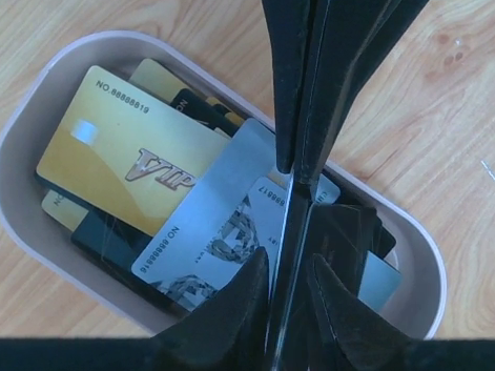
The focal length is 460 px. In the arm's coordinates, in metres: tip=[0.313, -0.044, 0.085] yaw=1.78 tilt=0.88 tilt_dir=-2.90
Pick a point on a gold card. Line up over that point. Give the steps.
Gold card: at (131, 151)
Going straight down, the gripper lands at: (290, 259)
Gap right in the image ≈ -0.072 m
Gap up in the image ≈ 0.040 m
Image right, in the arm's axes = (cos(yaw), sin(yaw)) = (cos(1.78), sin(1.78)) = (-0.208, 0.978)
Image up, in the arm's axes = (-sin(yaw), cos(yaw)) = (-0.978, -0.208)
Move = gap right × image right + gap up × image up = -0.072 × (-0.208, 0.978) + 0.040 × (-0.978, -0.208) = (-0.024, -0.079) m
Target = tip + move = (0.313, -0.044) + (-0.024, -0.079) = (0.289, -0.123) m
Length of the move = √((-0.024)² + (-0.079)²) = 0.083 m
Lined up already (within 0.02 m)? 0.083 ≥ 0.02, so no
